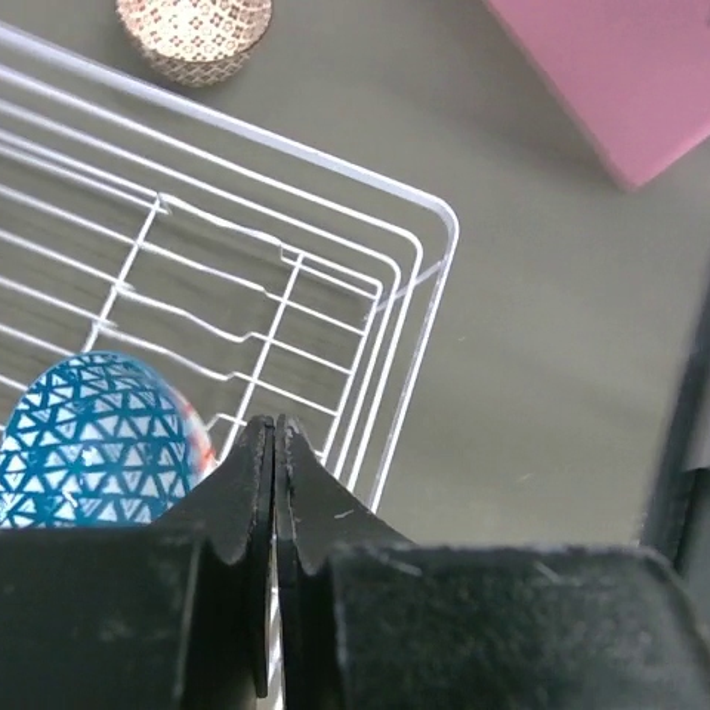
Because of the beige patterned bowl at pixel 195,43, which side of the frame is the safe lane, right or left? Right
Which edge of the photo, right or left, is the blue-patterned bowl at pixel 93,451 farther from? Right
